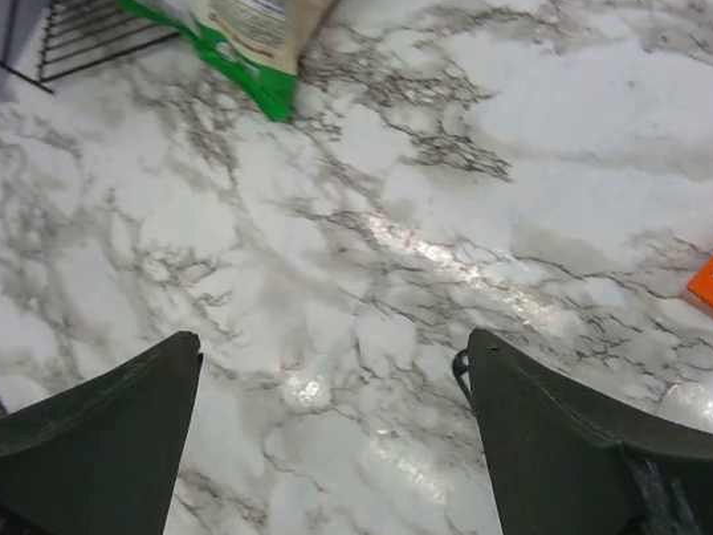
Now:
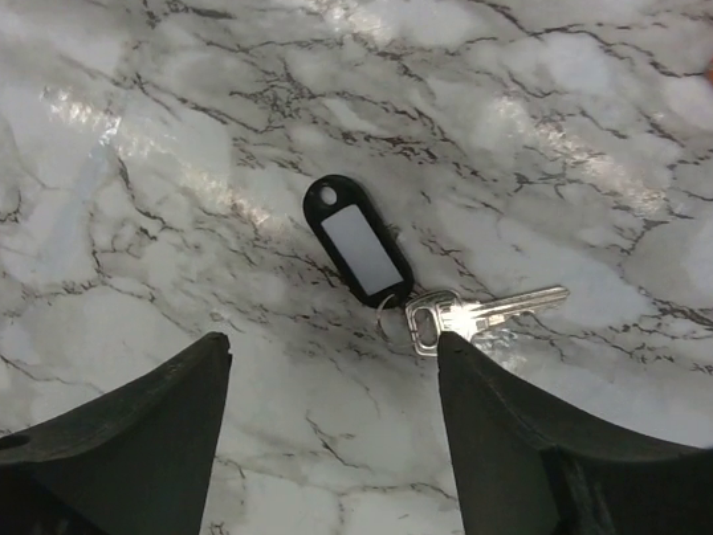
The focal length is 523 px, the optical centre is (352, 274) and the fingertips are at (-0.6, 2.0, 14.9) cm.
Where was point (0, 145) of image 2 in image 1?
[299, 329]
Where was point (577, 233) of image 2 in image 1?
[620, 389]
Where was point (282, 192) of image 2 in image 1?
[441, 358]
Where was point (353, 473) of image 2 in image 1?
out of view
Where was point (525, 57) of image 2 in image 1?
[575, 289]
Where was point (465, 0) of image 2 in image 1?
[540, 262]
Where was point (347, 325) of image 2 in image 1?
[475, 444]
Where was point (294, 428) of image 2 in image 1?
[436, 522]
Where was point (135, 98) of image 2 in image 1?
[370, 308]
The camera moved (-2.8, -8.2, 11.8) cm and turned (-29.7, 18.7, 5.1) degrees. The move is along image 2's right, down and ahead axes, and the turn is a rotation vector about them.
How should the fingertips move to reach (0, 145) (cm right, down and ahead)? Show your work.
Same point in image 1: (299, 329)
Lens distortion: small
Corrected for the turn = (299, 329) rotated by (29.7, -18.7, -5.1) degrees = (89, 48)
Shift in y = 48 - 145 = -97 px
Pixels from centre = 48 - 274 = -226 px
Depth = (focal length · move down - pixels from centre · move ahead) / shift = (523 · (-8.2) - (-226) · 11.8) / (-97) = (-4288.6 - (-2666.8)) / (-97) = -1621.8 / (-97) = 16.7 cm
Right of the camera ≈ -11.4 cm
Down from the camera ≈ -4.2 cm
Offset = (right, down, depth) - fingertips = (-11.4, -4.2, 16.7) - (-0.6, 2.0, 14.9) = (-10.8, -6.2, 1.8) cm
Between the fingers? no
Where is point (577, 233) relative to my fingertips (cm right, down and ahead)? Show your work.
Same point in image 1: (620, 389)
Lens distortion: small
Corrected for the turn = (620, 389) rotated by (29.7, -18.7, -5.1) degrees = (428, 96)
Shift in x = 428 - 577 = -149 px
Pixels from centre = 428 - 352 = 76 px
Depth = (focal length · move right - pixels from centre · move ahead) / shift = (523 · (-2.8) - 76 · 11.8) / (-149) = (-1464.4 - 896.8) / (-149) = -2361.2 / (-149) = 15.8 cm
Right of the camera = (x - centre x) · depth / focal length = (577 - 352) · 15.8 / 523 = 6.8 cm
Down from the camera = (y - centre y) · depth / focal length = (233 - 274) · 15.8 / 523 = -1.2 cm
Offset = (right, down, depth) - fingertips = (6.8, -1.2, 15.8) - (-0.6, 2.0, 14.9) = (7.4, -3.2, 0.9) cm
Between the fingers? no
